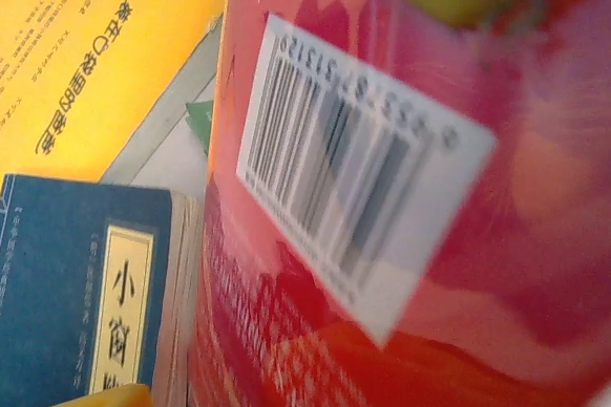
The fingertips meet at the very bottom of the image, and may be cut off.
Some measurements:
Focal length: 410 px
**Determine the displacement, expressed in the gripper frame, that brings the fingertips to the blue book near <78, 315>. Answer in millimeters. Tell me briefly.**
Move 88mm to the left, 21mm down and 65mm forward.

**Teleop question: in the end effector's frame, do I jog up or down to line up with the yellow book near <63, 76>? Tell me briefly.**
The gripper should go up.

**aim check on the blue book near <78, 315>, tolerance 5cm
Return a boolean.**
false

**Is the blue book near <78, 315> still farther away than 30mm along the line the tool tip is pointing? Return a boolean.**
true

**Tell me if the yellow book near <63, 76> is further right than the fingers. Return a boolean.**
false

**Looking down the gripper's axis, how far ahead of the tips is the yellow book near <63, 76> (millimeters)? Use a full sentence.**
In the pointing direction, the distance still to close between the jaws and the yellow book near <63, 76> is 147mm.

